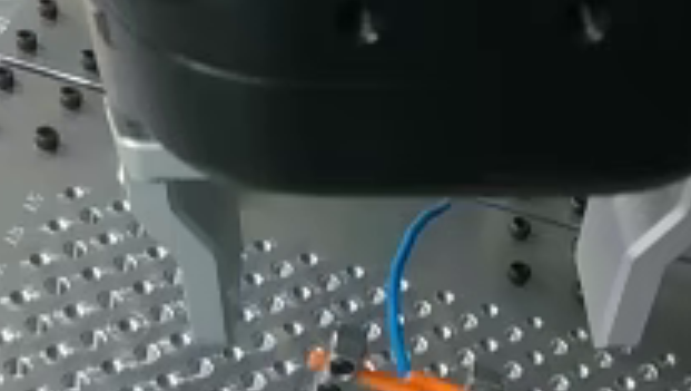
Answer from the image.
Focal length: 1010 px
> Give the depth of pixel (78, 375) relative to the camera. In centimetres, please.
35.3 centimetres
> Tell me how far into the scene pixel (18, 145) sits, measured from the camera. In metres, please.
0.429 metres
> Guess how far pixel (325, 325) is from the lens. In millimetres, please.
398 millimetres
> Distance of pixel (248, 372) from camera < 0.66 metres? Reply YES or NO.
YES
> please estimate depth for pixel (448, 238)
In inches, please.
17.9 inches
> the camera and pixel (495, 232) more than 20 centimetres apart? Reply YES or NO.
YES
